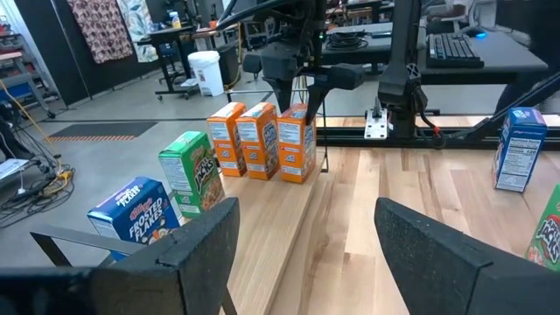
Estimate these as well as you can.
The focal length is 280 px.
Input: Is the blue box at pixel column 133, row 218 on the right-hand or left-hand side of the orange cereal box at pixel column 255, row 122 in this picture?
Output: Left.
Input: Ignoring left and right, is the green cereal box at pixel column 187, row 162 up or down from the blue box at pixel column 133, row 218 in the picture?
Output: Up.
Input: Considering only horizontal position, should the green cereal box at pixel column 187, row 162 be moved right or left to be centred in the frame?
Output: Right.
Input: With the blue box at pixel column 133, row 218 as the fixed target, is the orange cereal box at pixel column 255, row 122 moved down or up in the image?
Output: Down.
